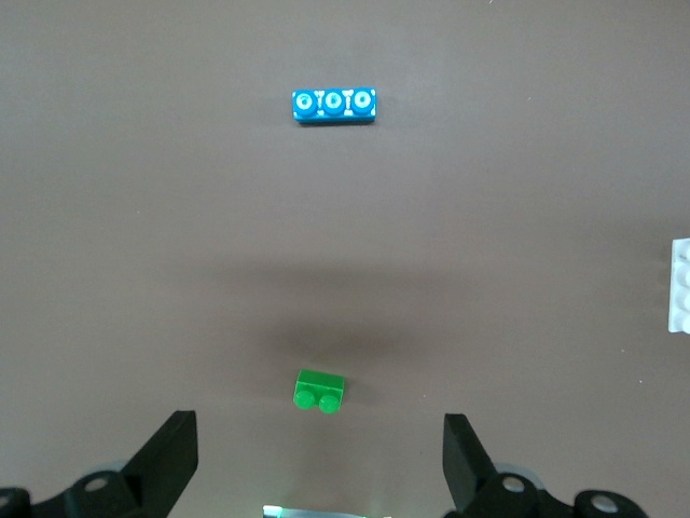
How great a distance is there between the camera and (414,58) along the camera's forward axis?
49.1cm

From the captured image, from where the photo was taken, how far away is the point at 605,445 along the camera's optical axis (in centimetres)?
59.8

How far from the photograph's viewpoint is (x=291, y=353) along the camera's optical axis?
1.884 feet

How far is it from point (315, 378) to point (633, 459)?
0.478m

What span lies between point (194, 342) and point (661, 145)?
2.134 feet

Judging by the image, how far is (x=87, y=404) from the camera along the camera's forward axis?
0.596 metres

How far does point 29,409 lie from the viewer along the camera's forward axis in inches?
23.58

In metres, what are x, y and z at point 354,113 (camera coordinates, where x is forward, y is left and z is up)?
(0.468, -0.007, 0.168)

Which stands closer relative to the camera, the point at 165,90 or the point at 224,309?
the point at 165,90

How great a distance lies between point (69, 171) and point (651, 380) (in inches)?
32.47

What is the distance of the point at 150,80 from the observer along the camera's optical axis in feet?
1.641

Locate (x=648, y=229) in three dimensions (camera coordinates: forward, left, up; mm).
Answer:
(530, -385, 44)

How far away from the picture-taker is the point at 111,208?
53.5 cm

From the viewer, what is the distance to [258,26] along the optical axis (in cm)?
48.6

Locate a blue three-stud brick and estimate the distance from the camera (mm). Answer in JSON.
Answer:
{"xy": [334, 105], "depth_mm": 460}

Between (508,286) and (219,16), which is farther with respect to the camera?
(508,286)

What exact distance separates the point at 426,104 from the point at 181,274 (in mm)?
380

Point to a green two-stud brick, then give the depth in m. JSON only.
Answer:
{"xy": [321, 391], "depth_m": 0.548}
